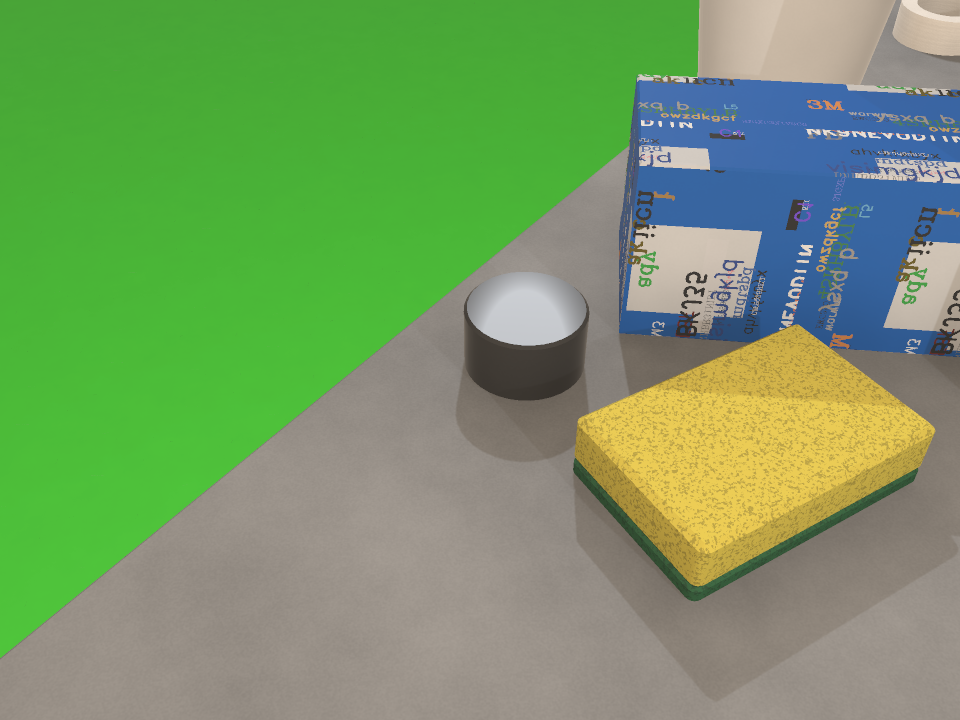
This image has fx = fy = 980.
[request] Is the sponge near x=747, y=457 further back in the scene than the surface at x=93, y=297? Yes or no?
[reply] no
[request] At what distance from the camera does the cylinder near x=525, y=335 appear? Spell it out.
[reply] thirty-two centimetres
[request] Report the depth value at the surface at x=816, y=230. Spell it out.
[reply] thirty-three centimetres
[request] Tell me the distance from the camera to the surface at x=706, y=172. Spell it out.
[reply] thirty-two centimetres
[request] Say which is more distant from the camera: the surface at x=928, y=203 or the surface at x=275, y=110.
[reply] the surface at x=275, y=110
[request] What distance separates the sponge near x=747, y=457 from the cylinder near x=525, y=335? Spell it out.
[reply] eight centimetres
[request] For this image, is the camera closer to the surface at x=921, y=288 or not, when compared with the surface at x=799, y=510? Yes or no?
[reply] no
[request] I want to know how far the surface at x=921, y=288 is from the surface at x=93, y=297. Spell it out.
[reply] one hundred eighty-one centimetres
